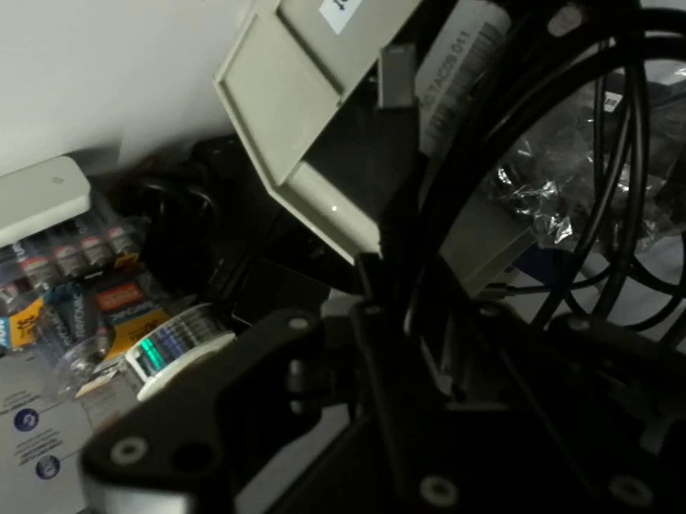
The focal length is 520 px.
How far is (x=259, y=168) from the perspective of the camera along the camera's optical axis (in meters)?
0.221

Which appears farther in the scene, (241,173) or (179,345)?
(241,173)

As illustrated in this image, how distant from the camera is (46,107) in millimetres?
230

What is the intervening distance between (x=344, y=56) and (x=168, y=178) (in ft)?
0.515

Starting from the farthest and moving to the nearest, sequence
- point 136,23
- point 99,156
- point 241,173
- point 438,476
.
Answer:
point 241,173, point 99,156, point 136,23, point 438,476

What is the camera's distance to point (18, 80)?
20.8 centimetres

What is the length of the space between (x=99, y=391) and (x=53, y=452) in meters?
0.044

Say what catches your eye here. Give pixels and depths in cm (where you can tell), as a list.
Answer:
- metal USB plug (398, 78)
- light grey labelled bin (281, 107): 20.8 cm
- black cable (399, 207)

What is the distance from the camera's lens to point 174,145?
12.70 inches

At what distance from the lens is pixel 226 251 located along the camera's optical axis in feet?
1.217

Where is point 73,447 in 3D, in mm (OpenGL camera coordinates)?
(-165, -117, -310)

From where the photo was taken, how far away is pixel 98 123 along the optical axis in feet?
0.853

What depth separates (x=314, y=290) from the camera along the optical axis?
360 mm

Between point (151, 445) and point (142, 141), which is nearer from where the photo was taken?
point (151, 445)

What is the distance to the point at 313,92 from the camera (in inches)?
7.74

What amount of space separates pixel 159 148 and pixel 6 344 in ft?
0.465

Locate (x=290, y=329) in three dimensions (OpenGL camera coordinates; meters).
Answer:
(-0.012, -0.016, -0.114)

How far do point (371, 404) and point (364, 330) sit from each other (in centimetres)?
2.7
